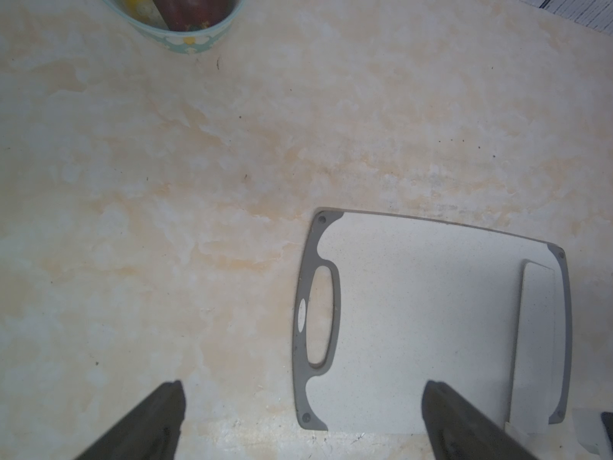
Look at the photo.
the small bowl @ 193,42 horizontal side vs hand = Left
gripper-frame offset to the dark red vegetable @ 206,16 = Left by 0.067 m, up by 0.142 m and forward by 0.189 m
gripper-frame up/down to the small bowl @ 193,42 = Up by 0.126 m
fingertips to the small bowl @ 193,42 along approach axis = 0.187 m
